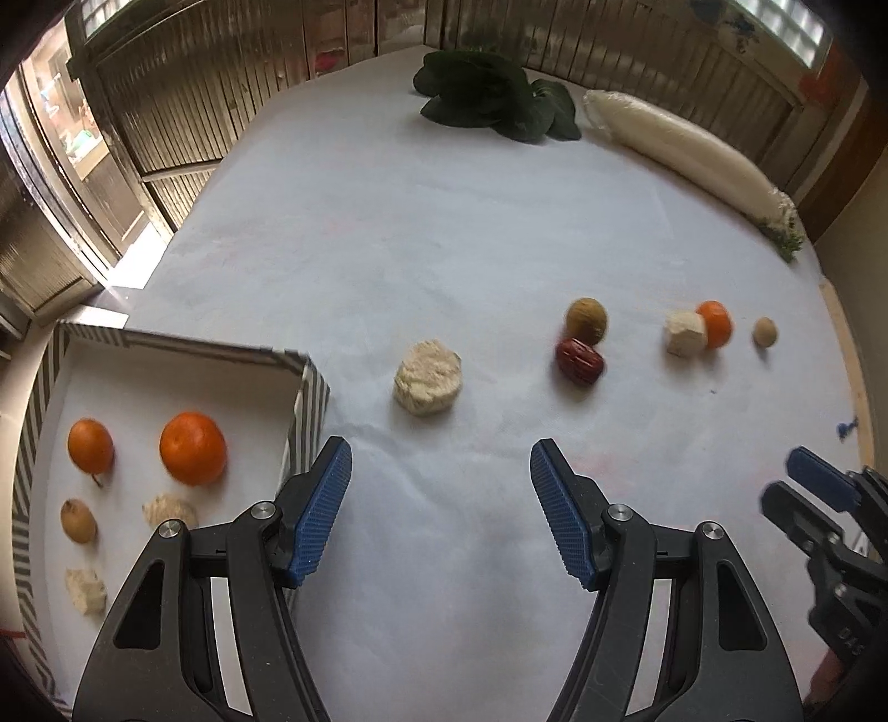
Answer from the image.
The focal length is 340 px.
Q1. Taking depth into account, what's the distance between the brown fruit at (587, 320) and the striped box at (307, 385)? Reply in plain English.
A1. Straight-line distance, the brown fruit to the striped box: 131 millimeters.

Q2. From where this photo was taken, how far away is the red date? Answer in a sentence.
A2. The camera is separated from the red date by 151 millimeters.

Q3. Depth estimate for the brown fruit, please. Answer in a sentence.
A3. The camera is separated from the brown fruit by 157 millimeters.

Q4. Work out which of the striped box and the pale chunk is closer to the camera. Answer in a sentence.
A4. In this photo, of the striped box and the pale chunk, the one closer to the camera is the striped box.

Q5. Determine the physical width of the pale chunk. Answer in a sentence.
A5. The physical width of the pale chunk comes out to 28 millimeters.

